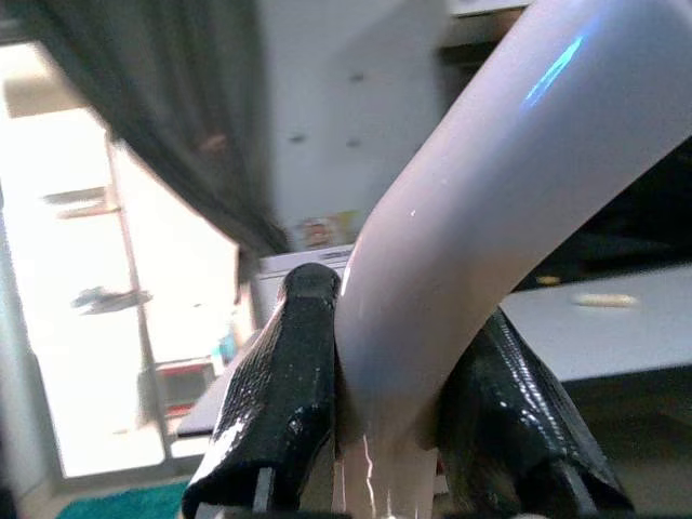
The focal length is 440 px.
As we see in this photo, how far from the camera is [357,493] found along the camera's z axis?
73 millimetres

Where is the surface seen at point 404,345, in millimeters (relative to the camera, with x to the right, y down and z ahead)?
(9, 13, 61)

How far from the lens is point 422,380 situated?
64mm

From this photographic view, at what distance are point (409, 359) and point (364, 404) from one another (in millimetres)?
11

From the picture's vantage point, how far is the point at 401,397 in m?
0.07

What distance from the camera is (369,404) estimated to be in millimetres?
67

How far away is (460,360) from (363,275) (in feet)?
0.07

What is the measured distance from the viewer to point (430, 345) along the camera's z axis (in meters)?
0.06

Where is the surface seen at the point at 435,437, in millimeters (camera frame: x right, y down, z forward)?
(15, 30, 72)

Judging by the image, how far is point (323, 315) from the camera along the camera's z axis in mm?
68

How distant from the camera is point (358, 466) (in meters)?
0.07

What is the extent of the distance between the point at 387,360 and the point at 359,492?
27mm

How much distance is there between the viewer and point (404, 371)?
63 millimetres

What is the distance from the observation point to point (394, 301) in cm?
5.9

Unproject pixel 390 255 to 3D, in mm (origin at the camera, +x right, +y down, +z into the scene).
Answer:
(6, 0, 57)
